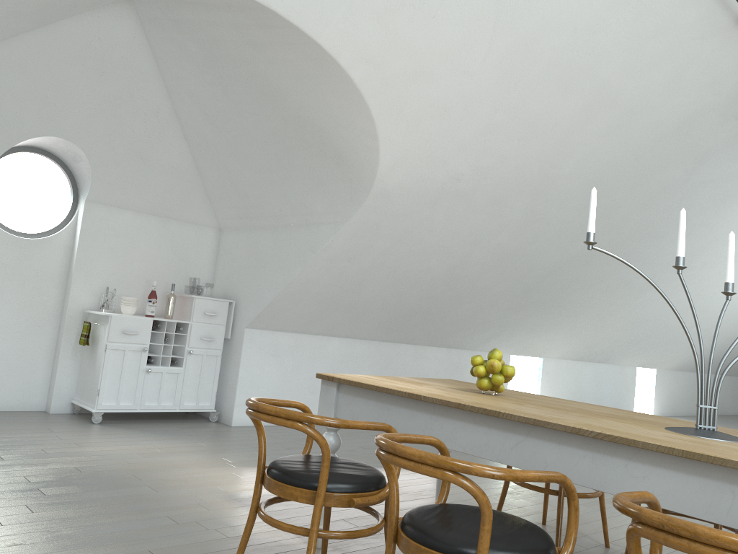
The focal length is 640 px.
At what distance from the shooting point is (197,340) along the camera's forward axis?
19.3ft

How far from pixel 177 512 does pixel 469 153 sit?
322cm

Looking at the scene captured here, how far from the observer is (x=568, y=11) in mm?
4076

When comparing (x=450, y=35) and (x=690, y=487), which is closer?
(x=690, y=487)

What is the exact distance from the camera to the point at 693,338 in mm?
11391

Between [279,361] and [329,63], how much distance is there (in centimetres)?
332

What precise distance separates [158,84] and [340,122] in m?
1.68

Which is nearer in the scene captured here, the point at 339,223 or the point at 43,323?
the point at 339,223

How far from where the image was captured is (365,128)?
4437 millimetres

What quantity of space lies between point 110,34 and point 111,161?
1.19 metres

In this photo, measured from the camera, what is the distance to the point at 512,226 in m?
6.07

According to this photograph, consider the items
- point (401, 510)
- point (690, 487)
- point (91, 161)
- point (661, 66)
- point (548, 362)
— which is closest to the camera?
point (690, 487)

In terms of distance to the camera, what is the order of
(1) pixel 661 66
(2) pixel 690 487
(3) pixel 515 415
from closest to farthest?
(2) pixel 690 487 < (3) pixel 515 415 < (1) pixel 661 66

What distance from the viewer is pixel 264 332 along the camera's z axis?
6153 mm

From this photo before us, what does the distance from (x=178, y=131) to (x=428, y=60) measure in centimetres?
253

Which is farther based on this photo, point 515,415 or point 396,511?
point 515,415

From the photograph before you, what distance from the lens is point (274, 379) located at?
624cm

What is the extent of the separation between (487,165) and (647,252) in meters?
3.47

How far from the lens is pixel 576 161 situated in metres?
5.51

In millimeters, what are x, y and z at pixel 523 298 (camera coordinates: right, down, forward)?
(1821, 476, 7526)

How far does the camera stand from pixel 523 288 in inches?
287

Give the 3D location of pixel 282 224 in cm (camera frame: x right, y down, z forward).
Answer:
(-79, -30, 582)

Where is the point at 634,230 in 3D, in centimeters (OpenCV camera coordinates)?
(291, -30, 700)
